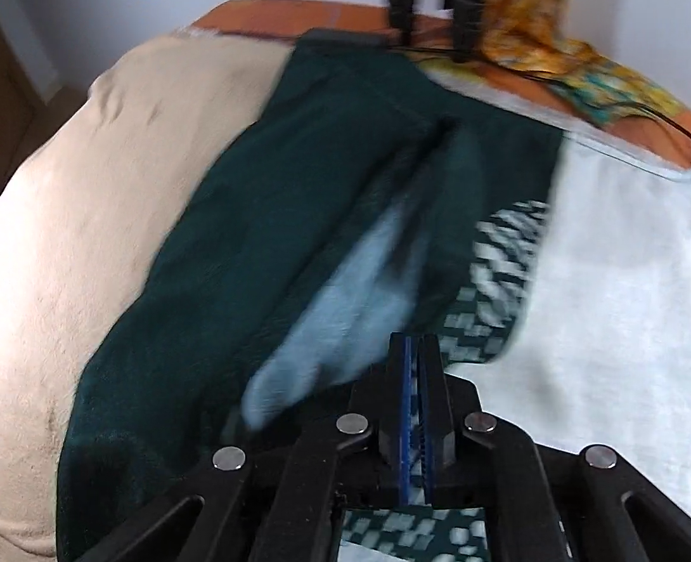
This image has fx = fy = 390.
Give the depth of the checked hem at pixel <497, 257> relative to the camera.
Roughly 14.2 centimeters.
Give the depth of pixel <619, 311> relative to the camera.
Roughly 12.5 centimeters.
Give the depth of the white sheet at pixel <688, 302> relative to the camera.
Roughly 11.9 centimeters.
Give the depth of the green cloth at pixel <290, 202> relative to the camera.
Roughly 16.3 centimeters.
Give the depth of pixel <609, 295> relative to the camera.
Roughly 12.9 centimeters.
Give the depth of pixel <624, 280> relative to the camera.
Roughly 13.0 centimeters.
